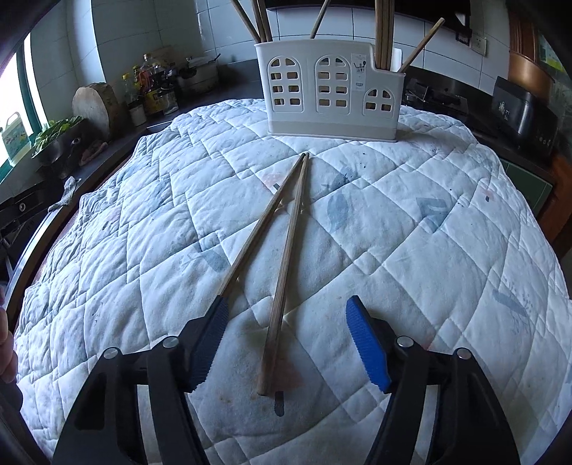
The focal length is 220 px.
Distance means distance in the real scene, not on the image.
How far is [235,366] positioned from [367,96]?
1.042ft

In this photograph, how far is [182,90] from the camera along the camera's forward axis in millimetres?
736

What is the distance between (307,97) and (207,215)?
0.20 metres

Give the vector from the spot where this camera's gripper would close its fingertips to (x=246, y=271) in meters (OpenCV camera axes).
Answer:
(-0.029, -0.016, 0.025)

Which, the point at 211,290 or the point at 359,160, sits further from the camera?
the point at 359,160

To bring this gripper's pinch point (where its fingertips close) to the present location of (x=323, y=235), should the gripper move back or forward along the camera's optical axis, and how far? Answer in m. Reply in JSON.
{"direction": "forward", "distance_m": 0.040}

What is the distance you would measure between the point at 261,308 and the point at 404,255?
0.11 m

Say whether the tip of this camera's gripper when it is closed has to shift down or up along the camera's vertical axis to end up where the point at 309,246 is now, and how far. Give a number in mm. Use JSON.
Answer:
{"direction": "up", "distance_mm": 34}

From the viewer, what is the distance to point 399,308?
125mm

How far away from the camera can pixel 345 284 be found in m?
0.14

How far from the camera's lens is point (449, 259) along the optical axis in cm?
14.2

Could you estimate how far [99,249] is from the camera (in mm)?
188

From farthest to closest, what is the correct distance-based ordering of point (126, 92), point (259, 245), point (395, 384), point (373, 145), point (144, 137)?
point (126, 92)
point (144, 137)
point (373, 145)
point (259, 245)
point (395, 384)

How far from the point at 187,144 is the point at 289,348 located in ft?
1.17

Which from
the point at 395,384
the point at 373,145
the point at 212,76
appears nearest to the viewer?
the point at 395,384

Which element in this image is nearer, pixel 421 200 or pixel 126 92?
pixel 421 200

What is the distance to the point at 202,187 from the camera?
0.23m

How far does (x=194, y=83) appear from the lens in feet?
2.37

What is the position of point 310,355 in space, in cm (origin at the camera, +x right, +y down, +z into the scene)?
(1.5, 6.4, 11.4)

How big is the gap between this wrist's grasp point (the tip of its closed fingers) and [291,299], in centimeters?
0.9

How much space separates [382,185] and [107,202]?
0.38 m

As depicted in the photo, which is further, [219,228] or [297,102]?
[297,102]

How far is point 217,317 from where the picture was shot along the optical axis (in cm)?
9.7

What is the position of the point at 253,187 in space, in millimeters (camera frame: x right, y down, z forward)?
(-32, -57, 218)

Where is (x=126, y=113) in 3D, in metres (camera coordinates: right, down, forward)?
(-0.648, -0.530, 0.606)

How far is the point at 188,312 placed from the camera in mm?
135

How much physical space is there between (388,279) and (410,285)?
1.7 centimetres
